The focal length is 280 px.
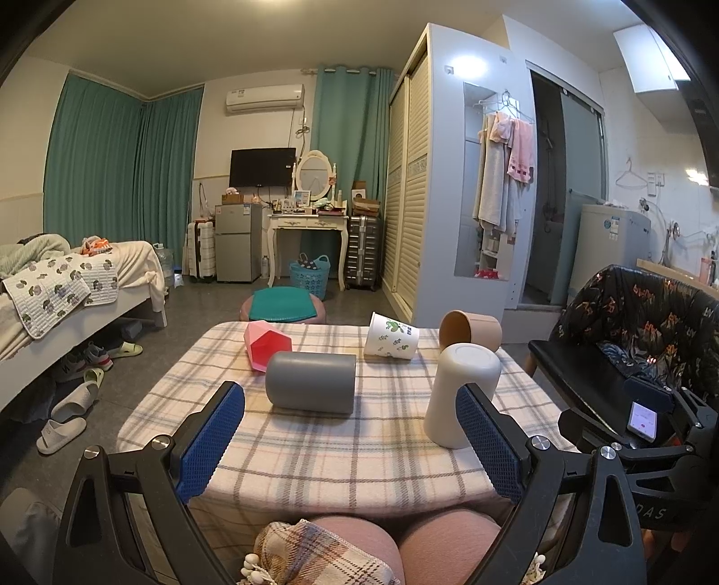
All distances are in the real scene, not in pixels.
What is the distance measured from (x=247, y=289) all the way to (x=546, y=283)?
2.985m

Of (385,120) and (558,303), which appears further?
(385,120)

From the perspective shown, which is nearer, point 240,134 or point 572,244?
point 572,244

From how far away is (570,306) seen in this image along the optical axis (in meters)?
0.725

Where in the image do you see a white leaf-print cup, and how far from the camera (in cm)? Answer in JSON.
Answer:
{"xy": [391, 341], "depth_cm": 42.2}

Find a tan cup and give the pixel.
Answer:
(469, 330)

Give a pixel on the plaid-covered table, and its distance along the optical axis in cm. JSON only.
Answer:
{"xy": [314, 449], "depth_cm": 25.8}

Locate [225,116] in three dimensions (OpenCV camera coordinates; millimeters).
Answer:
(-1420, -2210, 2381)

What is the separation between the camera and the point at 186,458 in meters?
0.062

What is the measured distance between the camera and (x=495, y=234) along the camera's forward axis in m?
1.419

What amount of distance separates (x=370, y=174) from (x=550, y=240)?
1994 mm

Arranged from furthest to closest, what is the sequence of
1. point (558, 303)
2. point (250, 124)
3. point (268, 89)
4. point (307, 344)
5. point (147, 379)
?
point (250, 124)
point (268, 89)
point (558, 303)
point (147, 379)
point (307, 344)

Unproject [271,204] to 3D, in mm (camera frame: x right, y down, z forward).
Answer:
(-813, -1096, 2693)

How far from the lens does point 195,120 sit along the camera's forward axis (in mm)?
2390

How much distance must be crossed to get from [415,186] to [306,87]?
1.950 m

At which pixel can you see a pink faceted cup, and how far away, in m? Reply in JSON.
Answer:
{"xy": [265, 346], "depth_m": 0.372}

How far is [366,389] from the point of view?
1.202 ft

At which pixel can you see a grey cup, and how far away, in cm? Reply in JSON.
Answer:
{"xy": [309, 382], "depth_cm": 29.0}

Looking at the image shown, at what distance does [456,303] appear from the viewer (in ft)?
5.019

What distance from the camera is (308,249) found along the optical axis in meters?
2.781

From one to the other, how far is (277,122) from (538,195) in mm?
2941

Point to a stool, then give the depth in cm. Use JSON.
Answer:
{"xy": [281, 305], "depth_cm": 78.4}

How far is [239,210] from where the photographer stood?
243.4 centimetres
